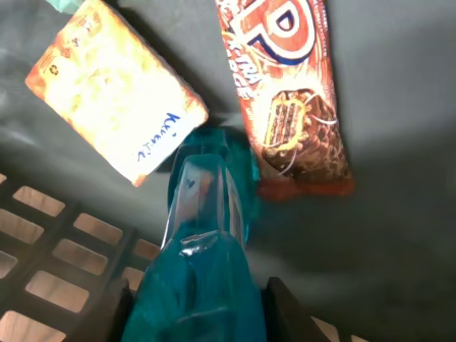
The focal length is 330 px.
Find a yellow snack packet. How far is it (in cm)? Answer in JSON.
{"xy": [109, 86], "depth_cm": 15.0}
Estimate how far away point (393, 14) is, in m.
0.14
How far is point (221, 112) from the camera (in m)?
0.17
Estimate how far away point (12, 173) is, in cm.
19.0
